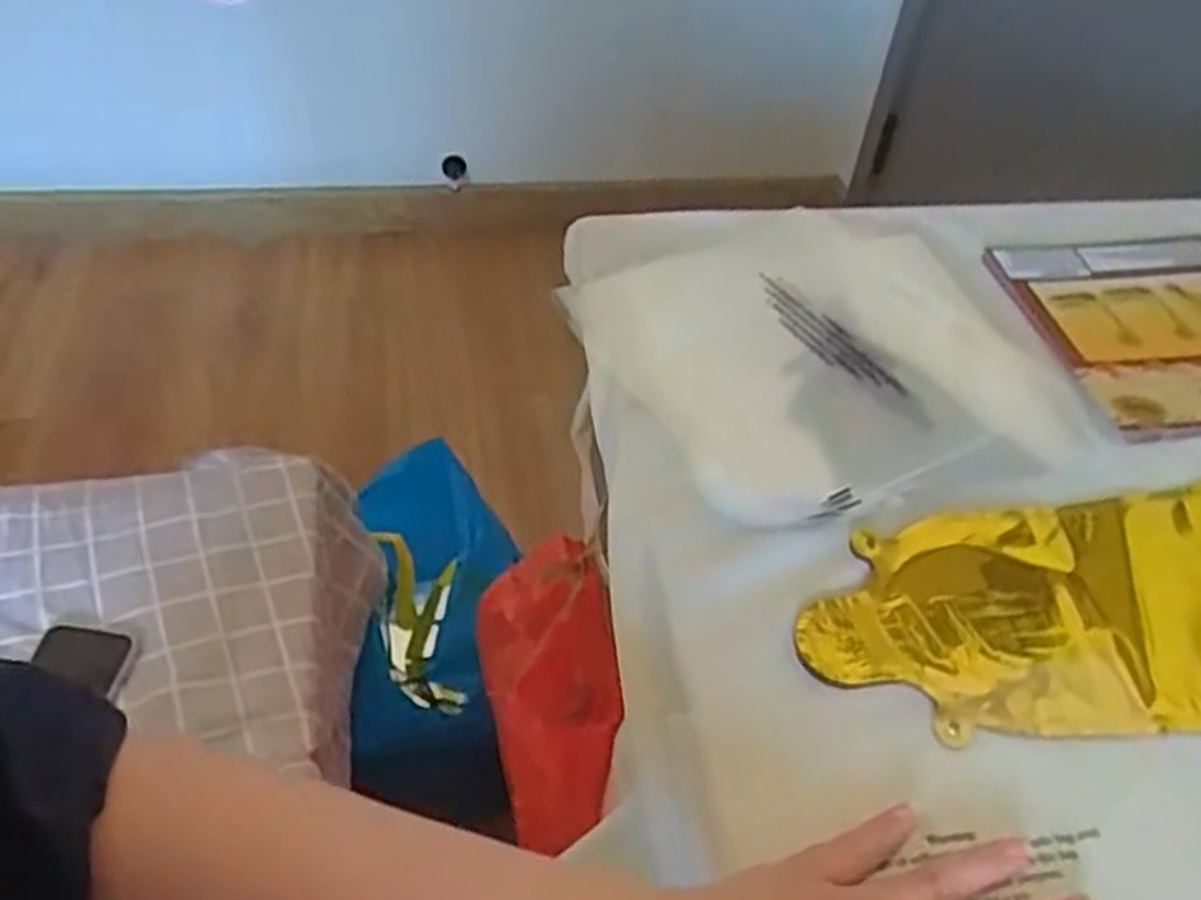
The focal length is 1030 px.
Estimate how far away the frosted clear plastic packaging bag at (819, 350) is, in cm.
56.4
